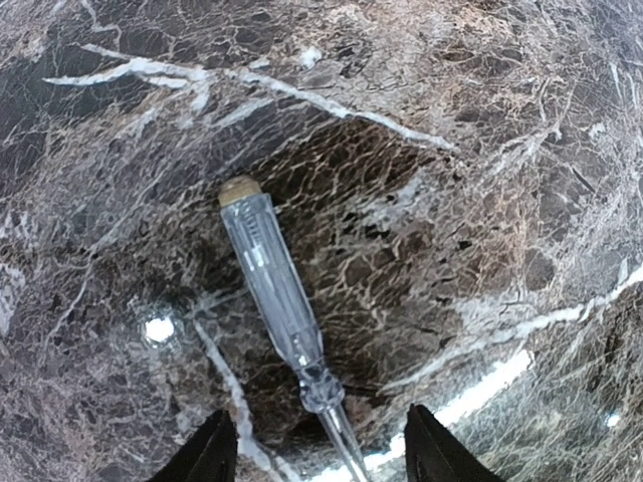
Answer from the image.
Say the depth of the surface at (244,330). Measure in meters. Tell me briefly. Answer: The surface at (244,330) has a depth from the camera of 0.105 m.
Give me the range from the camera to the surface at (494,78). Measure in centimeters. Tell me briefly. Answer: The depth of the surface at (494,78) is 11.6 cm.
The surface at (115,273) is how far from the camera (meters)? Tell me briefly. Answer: The surface at (115,273) sits 0.104 m from the camera.
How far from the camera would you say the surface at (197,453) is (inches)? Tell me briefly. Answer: The surface at (197,453) sits 2.6 in from the camera.
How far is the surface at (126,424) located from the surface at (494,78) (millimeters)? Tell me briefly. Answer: Straight-line distance, the surface at (126,424) to the surface at (494,78): 195 mm.
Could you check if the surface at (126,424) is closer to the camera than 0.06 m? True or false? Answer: False.
